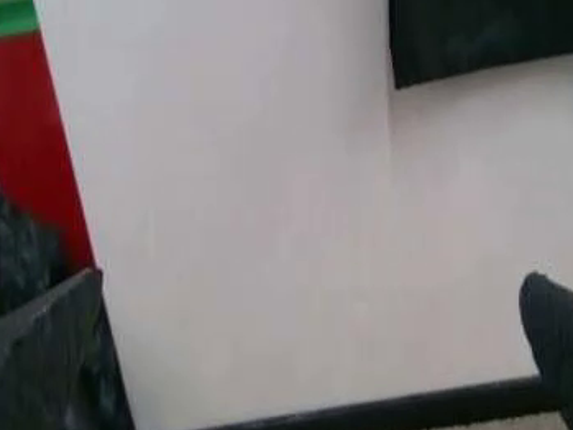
Question: Hey, which is nearer the camera, point x=110, y=7 or point x=485, y=271?
Answer: Point x=110, y=7

Question: how about point x=463, y=191, is it farther than 40 cm from the camera
Reply YES or NO.
Answer: YES

Question: For this image, is the camera closer to point x=488, y=33 or not, when compared with point x=388, y=325? Reply YES or NO.
Answer: YES

Question: distance from camera to point x=197, y=261 in cm? No need to be exact.
Answer: 70 cm

